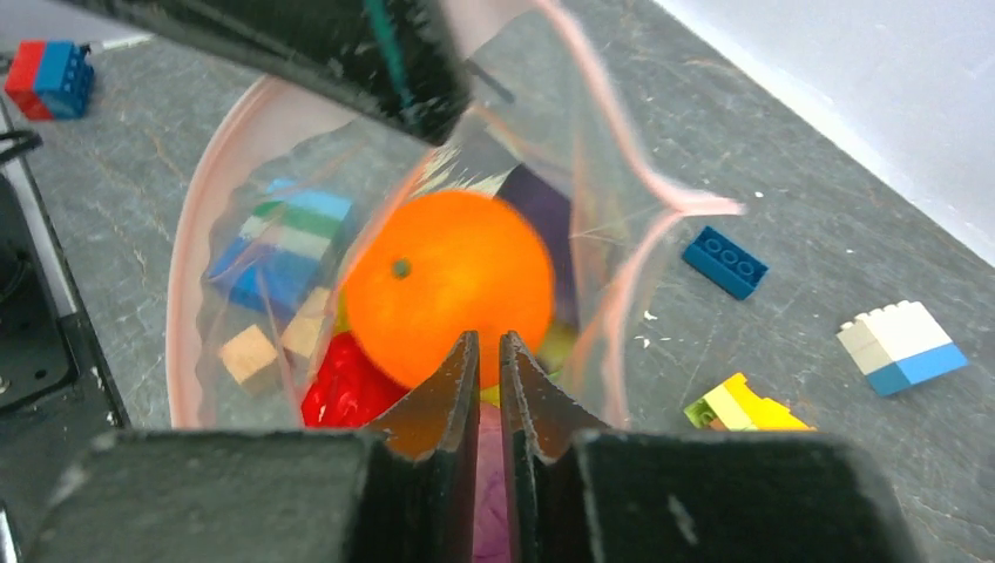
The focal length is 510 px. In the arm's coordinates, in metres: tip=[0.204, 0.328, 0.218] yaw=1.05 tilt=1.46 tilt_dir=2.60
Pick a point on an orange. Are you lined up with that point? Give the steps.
Orange: pixel (451, 276)
Going straight down, the gripper lands at: (446, 485)
Offset right in the picture ≈ -0.013 m
Offset up in the picture ≈ 0.024 m
Picture right, in the arm's axes = (cos(yaw), sin(yaw)) = (cos(1.05), sin(1.05)) = (0.498, 0.867)
Picture up, in the arm's axes = (-sin(yaw), cos(yaw)) = (-0.867, 0.498)
Move = offset right × picture right + offset up × picture up = -0.013 × (0.498, 0.867) + 0.024 × (-0.867, 0.498) = (-0.027, 0.001) m
Target = tip + move = (0.204, 0.328) + (-0.027, 0.001) = (0.177, 0.329) m
Length of the move = √((-0.027)² + 0.001²) = 0.027 m
Lined up (within 0.02 m)? 0.027 ≥ 0.02, so no
